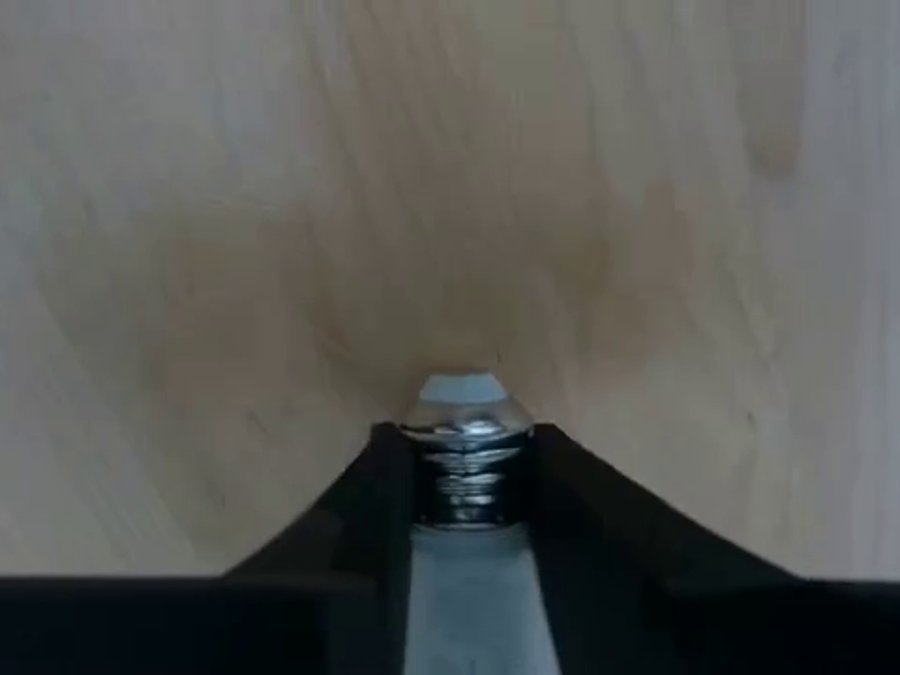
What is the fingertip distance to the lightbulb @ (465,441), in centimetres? Approximately 1.1 cm.
